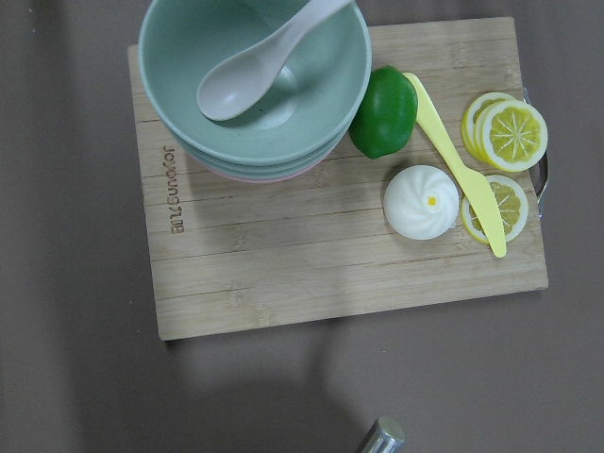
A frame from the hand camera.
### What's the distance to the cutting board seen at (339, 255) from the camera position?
approximately 14 in

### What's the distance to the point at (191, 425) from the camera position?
approximately 14 in

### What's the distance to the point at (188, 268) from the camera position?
approximately 14 in

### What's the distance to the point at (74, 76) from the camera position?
approximately 14 in

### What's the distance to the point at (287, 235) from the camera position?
approximately 14 in

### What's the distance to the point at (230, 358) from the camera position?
approximately 14 in

